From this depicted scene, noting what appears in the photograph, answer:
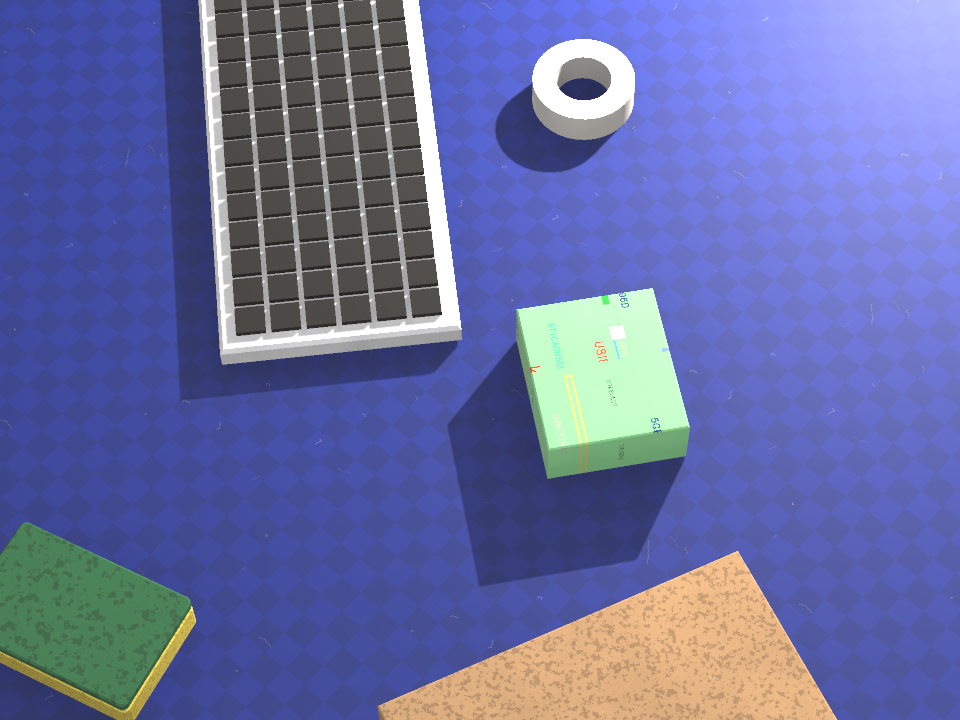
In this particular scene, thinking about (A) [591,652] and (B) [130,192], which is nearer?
(A) [591,652]

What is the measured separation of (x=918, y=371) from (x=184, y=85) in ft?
1.494

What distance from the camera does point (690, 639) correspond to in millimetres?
1023

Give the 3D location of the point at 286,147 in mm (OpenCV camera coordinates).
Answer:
(-110, -121, 1259)

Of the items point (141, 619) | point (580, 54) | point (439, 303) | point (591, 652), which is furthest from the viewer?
point (580, 54)

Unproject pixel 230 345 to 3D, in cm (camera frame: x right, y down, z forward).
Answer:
(-13.4, -0.8, 118.9)

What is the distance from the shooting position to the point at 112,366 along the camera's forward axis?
120.0 centimetres

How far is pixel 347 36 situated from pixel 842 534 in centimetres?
41.5

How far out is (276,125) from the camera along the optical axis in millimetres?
1264

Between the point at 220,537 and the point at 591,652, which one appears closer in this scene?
the point at 591,652

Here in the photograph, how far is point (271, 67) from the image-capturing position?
1287mm

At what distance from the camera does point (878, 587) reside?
112.3 centimetres

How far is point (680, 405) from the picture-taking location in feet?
3.758

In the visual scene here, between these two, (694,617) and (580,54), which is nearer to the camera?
(694,617)

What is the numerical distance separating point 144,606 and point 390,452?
15.7 centimetres

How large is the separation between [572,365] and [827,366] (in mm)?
143

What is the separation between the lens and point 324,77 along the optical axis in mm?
1285

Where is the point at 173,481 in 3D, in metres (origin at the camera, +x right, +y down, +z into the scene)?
(-0.160, 0.064, 1.162)

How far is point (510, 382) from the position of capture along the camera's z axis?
3.907ft

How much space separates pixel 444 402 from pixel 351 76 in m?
0.220

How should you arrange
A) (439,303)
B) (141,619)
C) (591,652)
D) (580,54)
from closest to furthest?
(591,652), (141,619), (439,303), (580,54)

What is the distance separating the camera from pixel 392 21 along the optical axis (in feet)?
4.291

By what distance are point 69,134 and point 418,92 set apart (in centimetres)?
20.3
